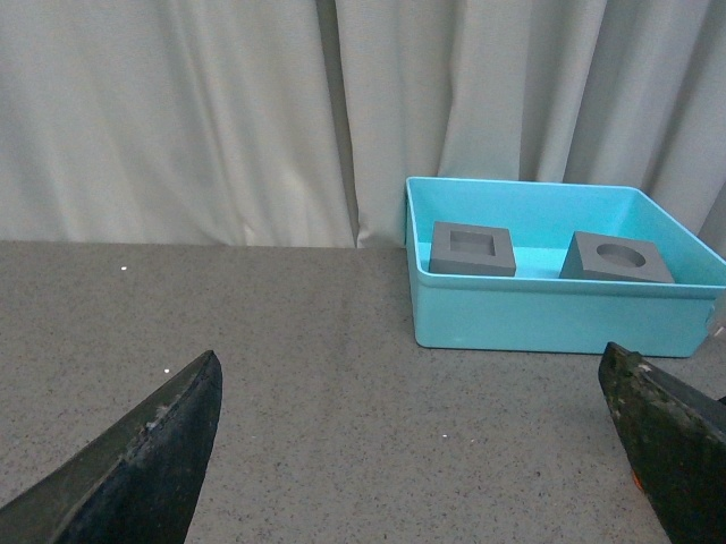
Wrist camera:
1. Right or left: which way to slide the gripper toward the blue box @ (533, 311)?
right
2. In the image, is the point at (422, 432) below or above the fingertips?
below
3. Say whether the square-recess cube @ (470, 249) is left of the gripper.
no
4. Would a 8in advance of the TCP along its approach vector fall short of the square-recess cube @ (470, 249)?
yes
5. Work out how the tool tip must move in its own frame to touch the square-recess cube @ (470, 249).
right by 4.4in, then down by 6.4in, then forward by 15.1in
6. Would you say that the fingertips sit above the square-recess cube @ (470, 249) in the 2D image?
no
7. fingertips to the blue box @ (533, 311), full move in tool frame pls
right by 6.3in, then down by 7.3in, then forward by 11.5in
